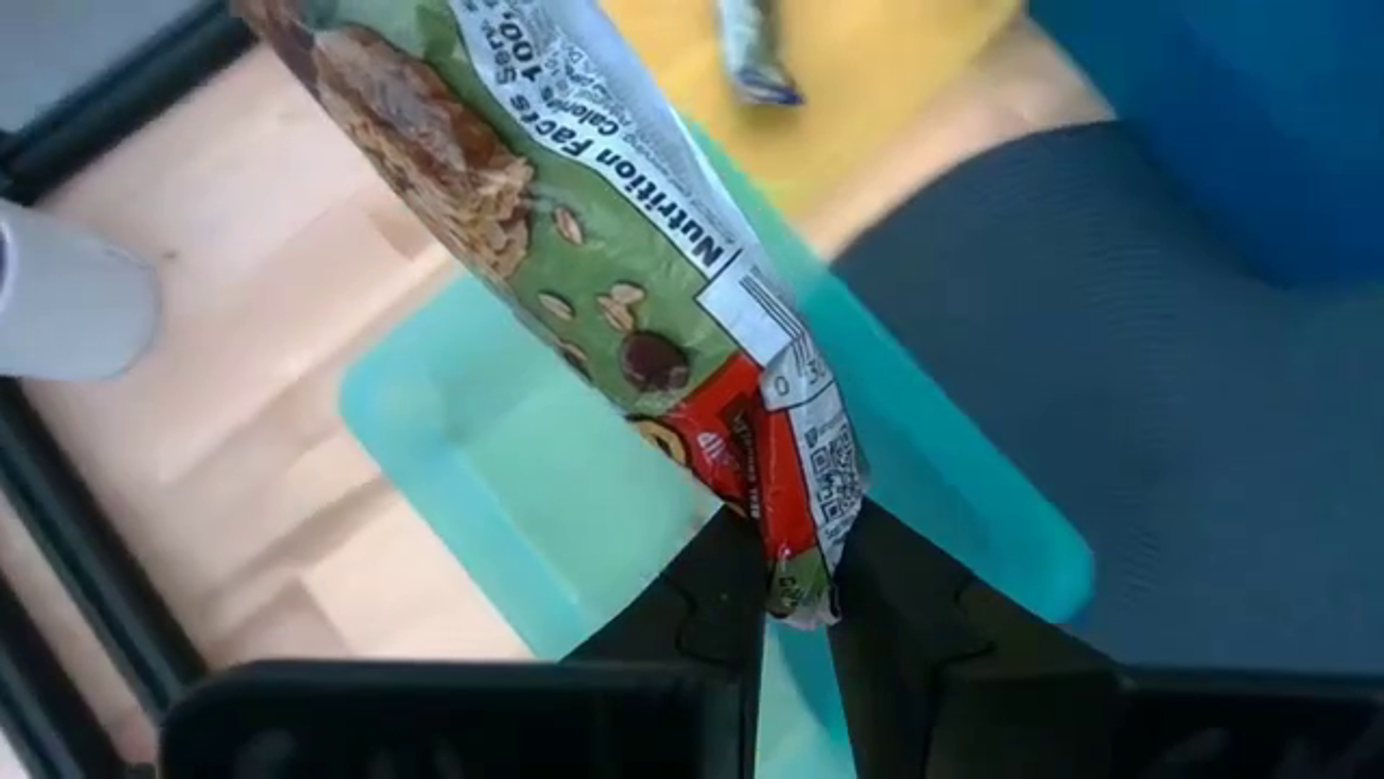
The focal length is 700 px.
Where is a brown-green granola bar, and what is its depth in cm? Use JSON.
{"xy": [541, 217], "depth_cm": 7.5}
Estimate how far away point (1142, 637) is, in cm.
32.3
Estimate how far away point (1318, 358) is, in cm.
33.7
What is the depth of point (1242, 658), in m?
0.32
